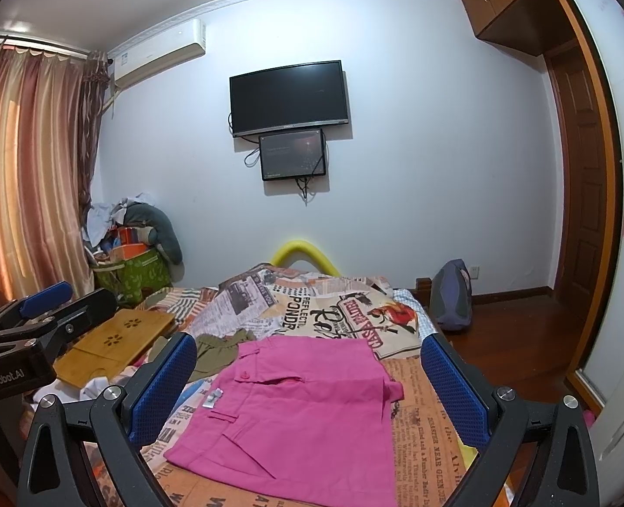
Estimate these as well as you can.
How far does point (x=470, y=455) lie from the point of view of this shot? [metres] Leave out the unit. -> 0.28
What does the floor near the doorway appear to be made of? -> The floor appears to be made of wood.
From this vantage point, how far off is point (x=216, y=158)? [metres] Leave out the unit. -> 1.68
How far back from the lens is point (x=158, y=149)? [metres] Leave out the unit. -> 1.69
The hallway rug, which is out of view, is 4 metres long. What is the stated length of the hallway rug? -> 4 metres
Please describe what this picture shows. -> The picture shows a bedroom in which robotic grippers are positioned over a bed with a folded pink garment on it, facing a pale wall with a screen and an air conditioner mounted on it.
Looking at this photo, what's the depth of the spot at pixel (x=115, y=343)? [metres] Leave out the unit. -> 0.73
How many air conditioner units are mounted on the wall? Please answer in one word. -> One
